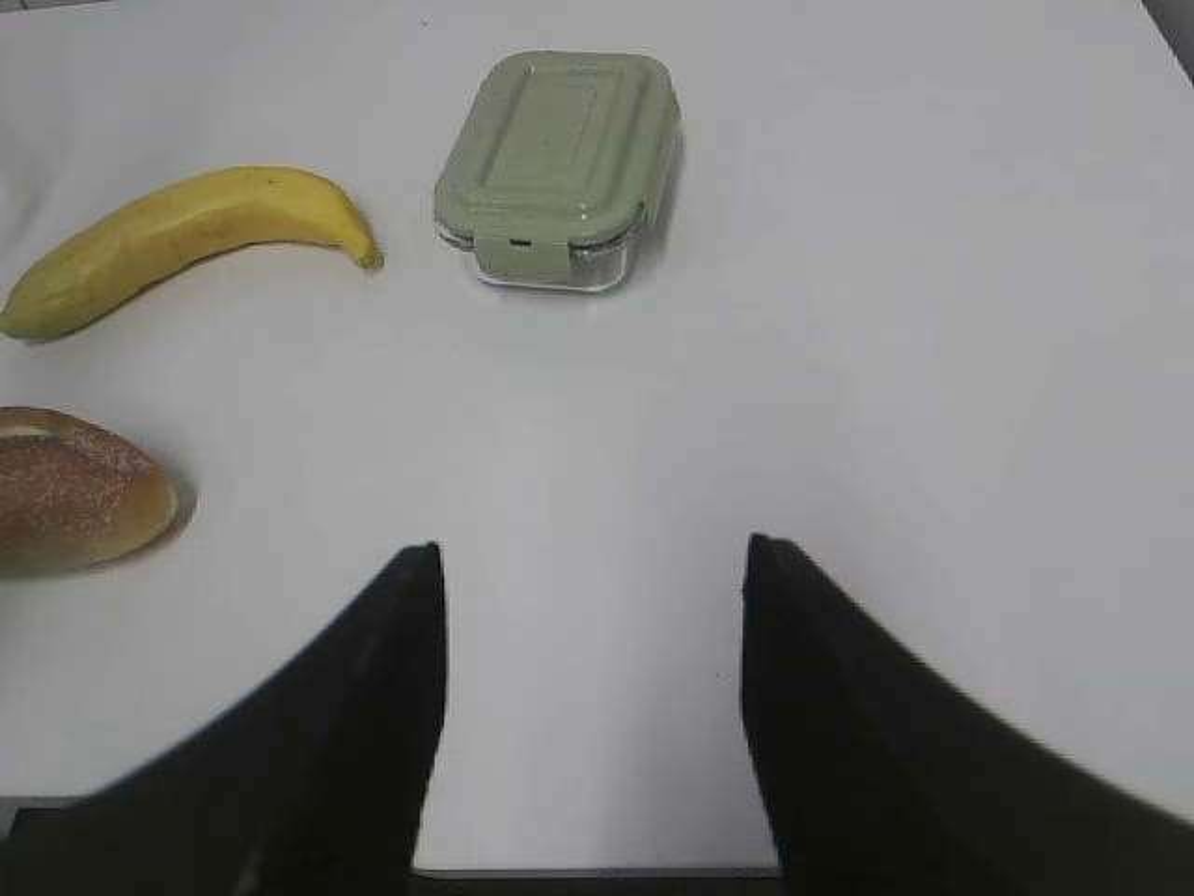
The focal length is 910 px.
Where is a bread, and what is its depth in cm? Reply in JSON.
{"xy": [75, 490], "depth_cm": 36.5}
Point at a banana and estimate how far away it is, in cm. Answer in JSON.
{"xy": [189, 232], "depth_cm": 48.7}
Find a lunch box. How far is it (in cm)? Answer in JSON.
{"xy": [556, 168], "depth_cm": 43.8}
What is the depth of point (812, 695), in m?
0.091
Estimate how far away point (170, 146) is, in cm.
57.7
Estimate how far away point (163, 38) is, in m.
0.655
